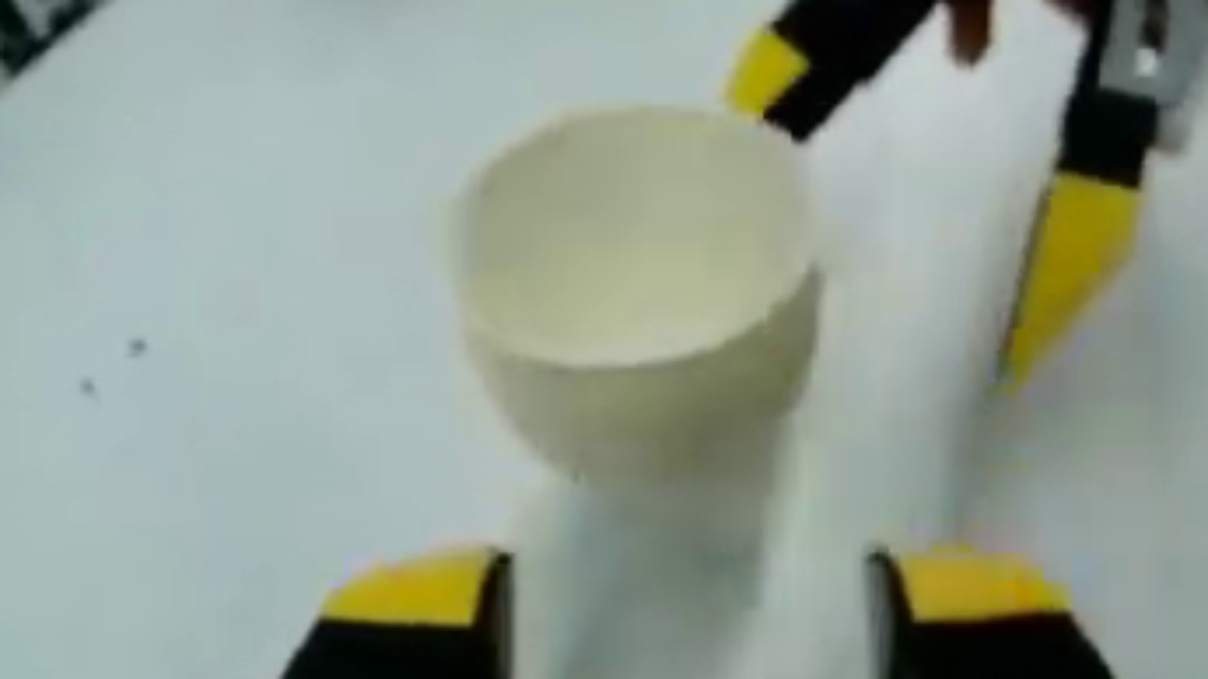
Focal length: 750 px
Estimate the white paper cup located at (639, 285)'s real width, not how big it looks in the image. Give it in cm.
Approximately 6.4 cm.
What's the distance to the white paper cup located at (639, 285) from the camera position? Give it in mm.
It's about 139 mm away.
